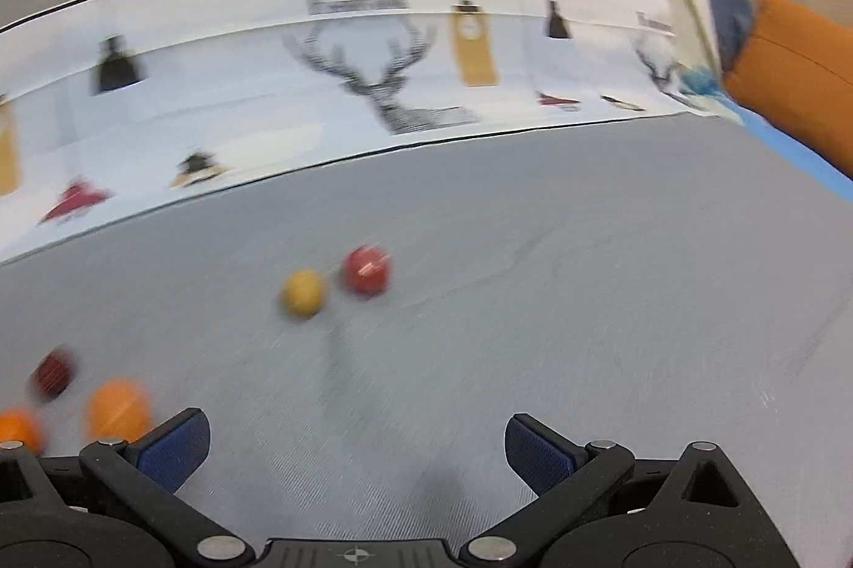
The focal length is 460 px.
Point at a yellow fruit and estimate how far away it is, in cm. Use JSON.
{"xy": [302, 293], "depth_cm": 26.6}
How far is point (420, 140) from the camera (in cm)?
45.1
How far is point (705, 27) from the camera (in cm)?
65.0
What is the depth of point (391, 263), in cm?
30.2
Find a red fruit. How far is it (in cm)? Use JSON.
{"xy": [367, 271], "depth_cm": 27.3}
